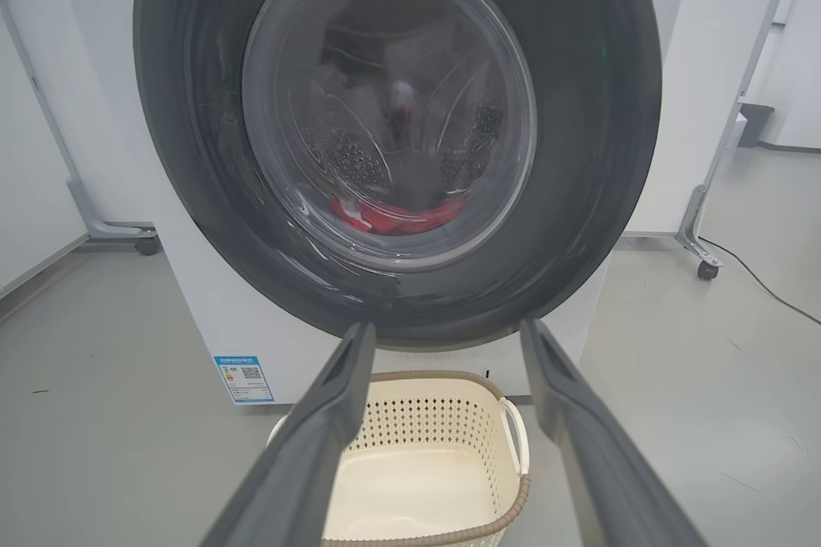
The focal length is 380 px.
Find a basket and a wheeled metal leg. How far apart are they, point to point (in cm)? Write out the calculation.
Basket: at (432, 472), depth ≈ 53.1 cm
Wheeled metal leg: at (686, 238), depth ≈ 110.8 cm
Gap in the image plane ≈ 83.6 cm
Depth gap = 110.8 − 53.1 = 57.7 cm
Distance = √(gap in the image plane² + depth gap²) = √(83.6² + 57.7²) = 101.6 cm
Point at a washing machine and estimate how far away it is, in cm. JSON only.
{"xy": [402, 141], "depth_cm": 45.4}
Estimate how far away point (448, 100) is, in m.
0.42
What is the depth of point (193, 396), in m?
0.65
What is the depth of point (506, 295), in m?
0.41
